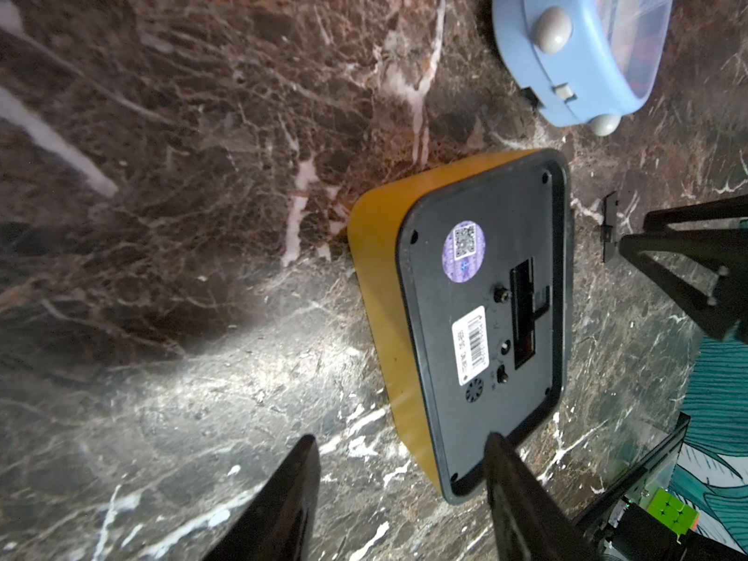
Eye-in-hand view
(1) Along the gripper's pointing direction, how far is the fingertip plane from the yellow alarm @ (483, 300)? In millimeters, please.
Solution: 56 mm
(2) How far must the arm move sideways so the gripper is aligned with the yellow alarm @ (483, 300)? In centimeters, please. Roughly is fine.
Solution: right 4 cm
